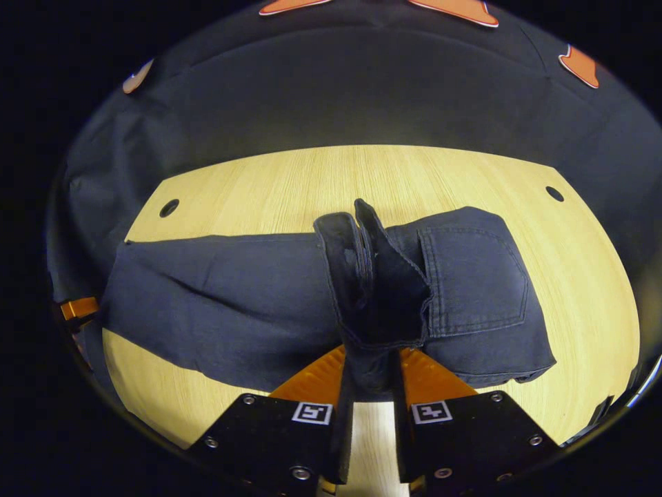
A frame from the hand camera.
the wooden table at (x=338, y=179) → the point at (x=319, y=273) length (millimeters)	224
the wooden table at (x=338, y=179) camera distance (millimeters)	372
estimated 3D distance, the point at (x=231, y=155) to the back pocket at (x=477, y=277) (millimeters)	513
the point at (x=231, y=155) camera range (millimeters)	419
